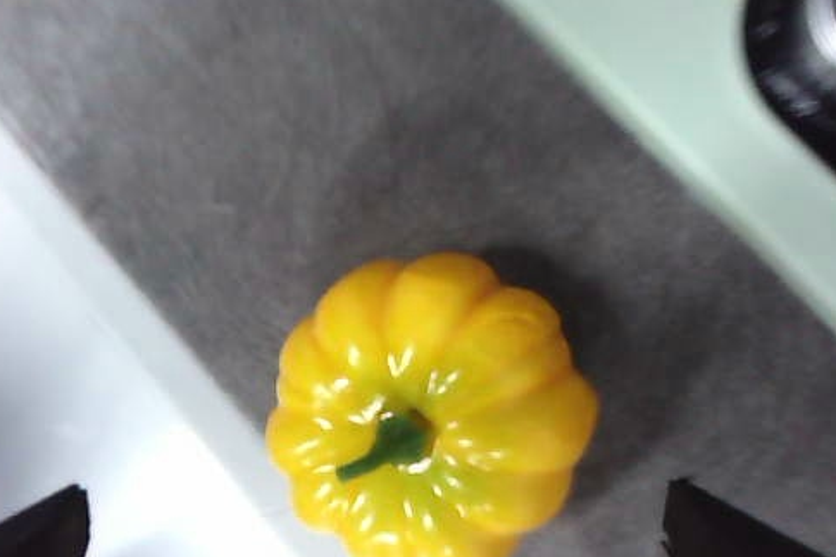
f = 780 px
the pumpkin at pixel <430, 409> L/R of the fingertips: Right.
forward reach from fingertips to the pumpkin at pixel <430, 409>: 5.7 centimeters.
